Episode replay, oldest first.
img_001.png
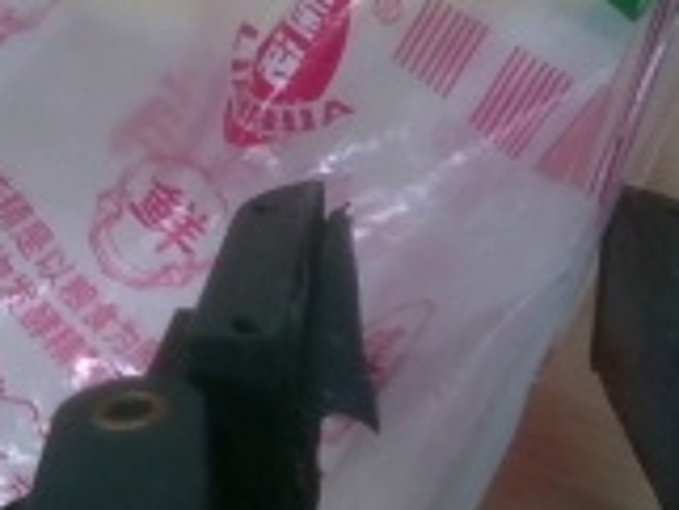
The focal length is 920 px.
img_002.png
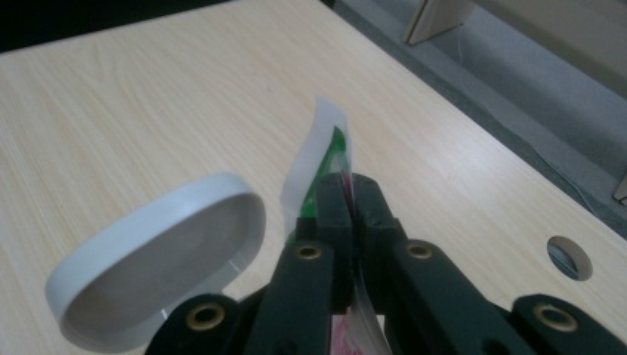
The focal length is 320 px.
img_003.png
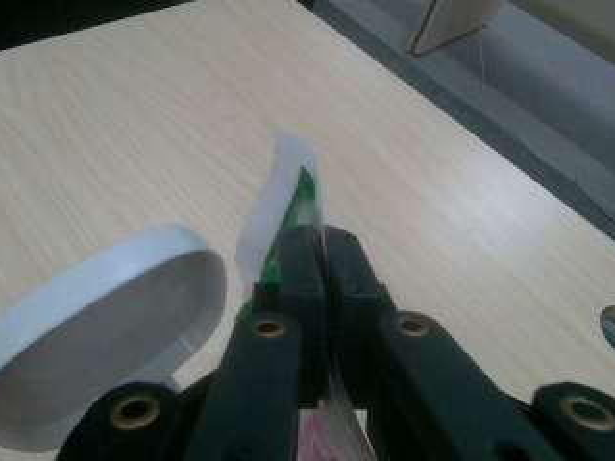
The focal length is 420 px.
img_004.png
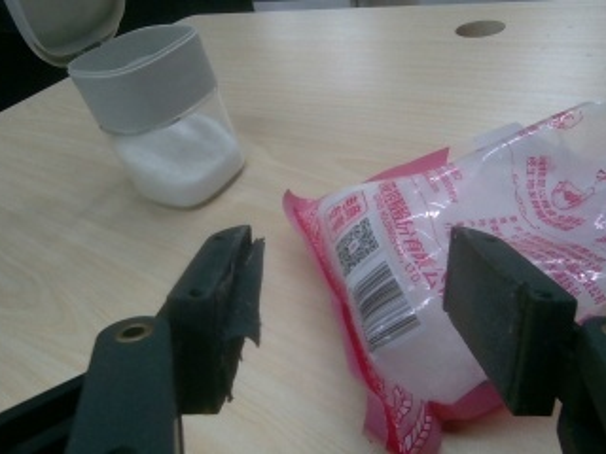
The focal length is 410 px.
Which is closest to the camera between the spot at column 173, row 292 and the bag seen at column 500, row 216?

spot at column 173, row 292

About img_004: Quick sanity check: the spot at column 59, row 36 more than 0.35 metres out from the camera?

no

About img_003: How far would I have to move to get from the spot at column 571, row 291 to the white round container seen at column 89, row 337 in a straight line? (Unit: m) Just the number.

0.374

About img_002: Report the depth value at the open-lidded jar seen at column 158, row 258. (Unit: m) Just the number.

0.110

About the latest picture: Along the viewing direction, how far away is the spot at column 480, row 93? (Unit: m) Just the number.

0.325

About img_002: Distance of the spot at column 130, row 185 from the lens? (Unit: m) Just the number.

0.290

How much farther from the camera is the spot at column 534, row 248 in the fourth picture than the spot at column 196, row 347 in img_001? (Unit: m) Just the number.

0.076

